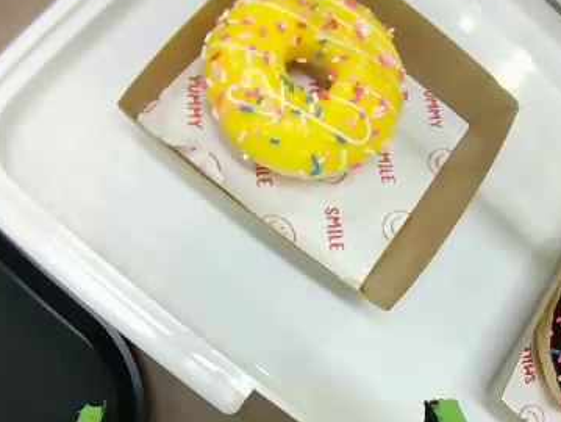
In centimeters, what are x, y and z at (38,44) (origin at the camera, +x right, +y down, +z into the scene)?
(-11.2, -7.7, 23.8)

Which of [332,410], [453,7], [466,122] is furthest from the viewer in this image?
[453,7]

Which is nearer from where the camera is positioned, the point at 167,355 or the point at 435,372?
the point at 167,355

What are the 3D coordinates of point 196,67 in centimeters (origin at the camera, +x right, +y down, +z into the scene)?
(-4.0, -6.7, 25.7)

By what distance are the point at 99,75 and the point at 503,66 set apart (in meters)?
0.221

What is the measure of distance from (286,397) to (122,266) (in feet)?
0.301

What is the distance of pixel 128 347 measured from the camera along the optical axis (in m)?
0.238

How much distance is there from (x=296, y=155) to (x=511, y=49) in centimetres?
16.7

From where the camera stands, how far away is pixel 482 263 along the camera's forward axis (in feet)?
0.896

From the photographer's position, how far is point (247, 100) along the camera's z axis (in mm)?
231

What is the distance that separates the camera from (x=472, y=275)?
27.1 centimetres

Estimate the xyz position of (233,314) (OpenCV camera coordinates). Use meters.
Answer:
(-0.021, 0.045, 0.245)

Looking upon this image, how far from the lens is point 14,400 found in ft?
0.738

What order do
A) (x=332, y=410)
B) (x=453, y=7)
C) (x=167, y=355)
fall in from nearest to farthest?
(x=167, y=355) → (x=332, y=410) → (x=453, y=7)

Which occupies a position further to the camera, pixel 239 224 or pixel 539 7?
pixel 539 7

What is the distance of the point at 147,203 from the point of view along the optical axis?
24.8 centimetres

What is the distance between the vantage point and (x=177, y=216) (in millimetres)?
250

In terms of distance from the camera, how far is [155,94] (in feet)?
0.816

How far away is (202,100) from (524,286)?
0.613 feet

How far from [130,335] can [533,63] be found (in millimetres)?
269

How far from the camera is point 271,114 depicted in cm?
23.1

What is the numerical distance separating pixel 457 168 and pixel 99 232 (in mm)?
171

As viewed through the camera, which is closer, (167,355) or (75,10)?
(167,355)
